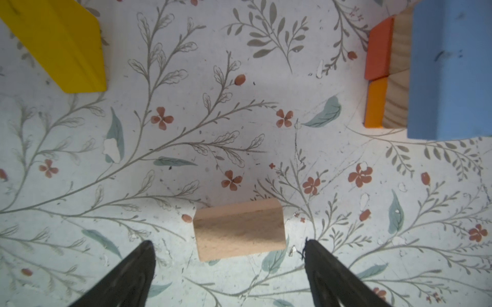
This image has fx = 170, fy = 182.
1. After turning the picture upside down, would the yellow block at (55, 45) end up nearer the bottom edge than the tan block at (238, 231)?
yes
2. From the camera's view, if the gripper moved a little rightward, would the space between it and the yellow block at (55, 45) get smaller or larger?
larger
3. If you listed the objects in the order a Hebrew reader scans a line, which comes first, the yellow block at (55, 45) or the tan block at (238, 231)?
the tan block
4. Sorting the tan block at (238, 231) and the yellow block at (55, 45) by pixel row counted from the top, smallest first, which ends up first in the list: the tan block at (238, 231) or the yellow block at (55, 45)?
the yellow block
